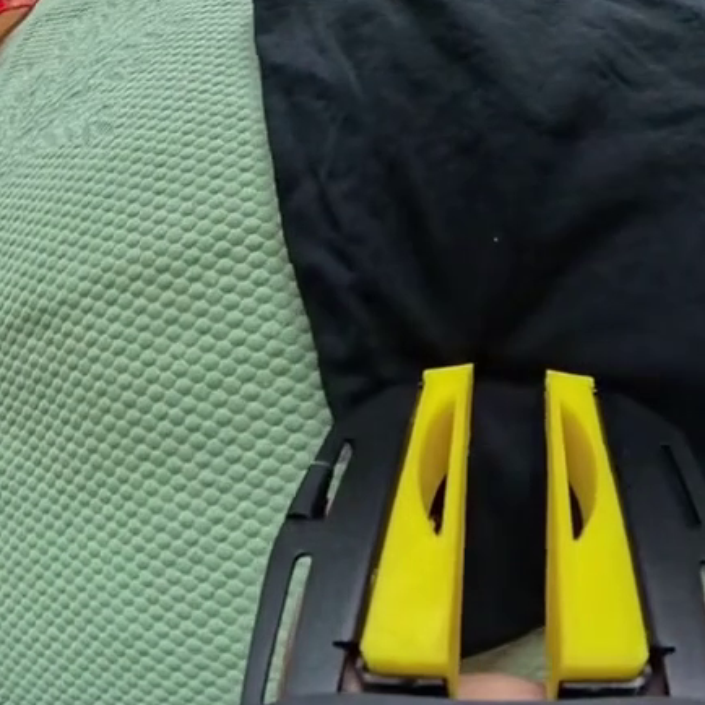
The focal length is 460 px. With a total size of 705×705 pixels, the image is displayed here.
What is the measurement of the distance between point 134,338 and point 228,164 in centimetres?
8.4

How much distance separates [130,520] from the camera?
7.23 inches

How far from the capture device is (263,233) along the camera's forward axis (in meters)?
0.193

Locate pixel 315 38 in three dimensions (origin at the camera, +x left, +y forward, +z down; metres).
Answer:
(0.030, 0.215, -0.160)

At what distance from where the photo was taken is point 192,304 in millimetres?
192

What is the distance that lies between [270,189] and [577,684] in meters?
0.200

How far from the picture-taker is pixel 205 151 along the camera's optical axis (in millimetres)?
207

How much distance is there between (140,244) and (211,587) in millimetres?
145

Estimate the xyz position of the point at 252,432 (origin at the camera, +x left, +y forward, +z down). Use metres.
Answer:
(0.039, 0.179, 0.030)

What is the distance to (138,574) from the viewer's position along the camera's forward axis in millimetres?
178

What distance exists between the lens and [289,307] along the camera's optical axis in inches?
7.26

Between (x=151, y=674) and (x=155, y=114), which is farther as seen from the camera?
(x=155, y=114)

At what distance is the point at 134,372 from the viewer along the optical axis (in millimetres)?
192

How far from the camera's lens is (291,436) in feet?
0.578

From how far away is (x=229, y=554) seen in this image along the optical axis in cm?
17.1

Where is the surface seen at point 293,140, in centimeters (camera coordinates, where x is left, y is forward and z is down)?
(3.0, 19.7, -9.2)

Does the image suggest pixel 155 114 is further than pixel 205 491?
Yes

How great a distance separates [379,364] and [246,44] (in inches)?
7.58

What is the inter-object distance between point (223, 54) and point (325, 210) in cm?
12.8

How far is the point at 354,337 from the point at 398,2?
0.184 meters
